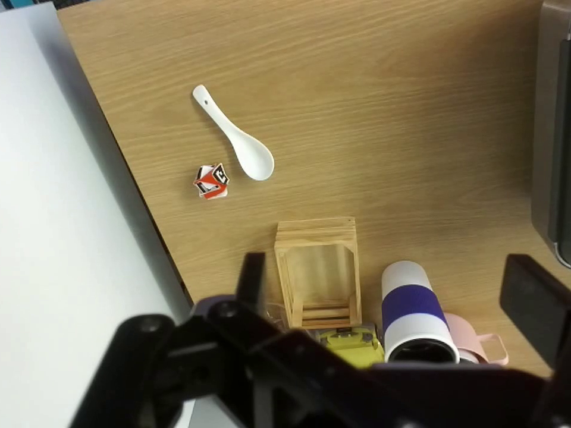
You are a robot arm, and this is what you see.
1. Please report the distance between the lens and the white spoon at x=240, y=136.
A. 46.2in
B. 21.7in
B
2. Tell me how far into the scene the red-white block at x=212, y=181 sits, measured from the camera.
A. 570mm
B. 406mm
A
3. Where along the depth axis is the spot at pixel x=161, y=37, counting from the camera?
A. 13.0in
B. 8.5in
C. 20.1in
C
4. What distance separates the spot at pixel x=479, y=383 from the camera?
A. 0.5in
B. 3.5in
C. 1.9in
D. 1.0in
B
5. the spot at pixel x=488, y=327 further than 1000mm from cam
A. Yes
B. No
B
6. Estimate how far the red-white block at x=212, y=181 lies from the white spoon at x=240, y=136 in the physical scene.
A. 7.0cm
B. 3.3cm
A
